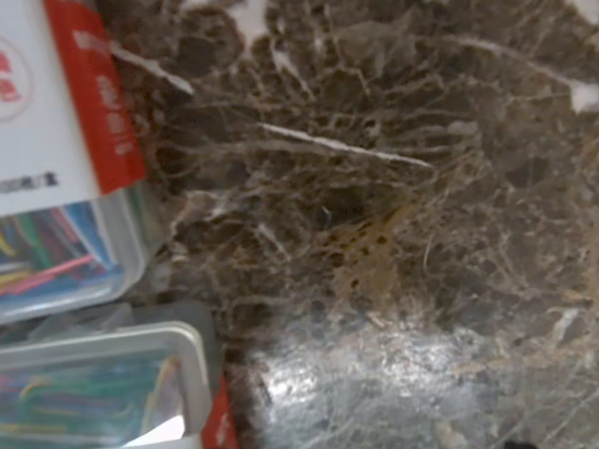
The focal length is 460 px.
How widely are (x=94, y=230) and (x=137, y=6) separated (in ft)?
0.15

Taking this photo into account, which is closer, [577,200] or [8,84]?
[8,84]

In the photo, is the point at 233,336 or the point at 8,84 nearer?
the point at 8,84

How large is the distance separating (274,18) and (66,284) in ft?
0.21

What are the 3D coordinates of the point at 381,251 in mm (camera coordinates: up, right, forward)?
(-6, 21, 113)

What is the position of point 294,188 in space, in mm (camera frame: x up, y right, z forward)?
(8, 0, 110)

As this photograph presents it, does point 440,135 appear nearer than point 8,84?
No

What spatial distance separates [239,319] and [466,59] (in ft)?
0.26

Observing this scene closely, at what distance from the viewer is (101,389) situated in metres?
0.10

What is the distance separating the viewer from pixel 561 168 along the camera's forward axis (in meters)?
0.10

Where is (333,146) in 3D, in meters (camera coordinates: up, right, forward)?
(0.017, 0.009, 0.107)

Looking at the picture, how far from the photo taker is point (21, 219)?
0.09 metres

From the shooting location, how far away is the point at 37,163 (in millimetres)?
87

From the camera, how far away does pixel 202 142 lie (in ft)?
0.35

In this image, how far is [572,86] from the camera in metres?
0.10

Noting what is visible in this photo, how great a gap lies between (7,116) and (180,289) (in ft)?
0.17

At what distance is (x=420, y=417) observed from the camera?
0.411 ft

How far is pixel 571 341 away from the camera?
116 mm

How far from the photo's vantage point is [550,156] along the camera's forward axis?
0.10 metres

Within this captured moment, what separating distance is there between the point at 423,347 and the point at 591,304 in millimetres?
47
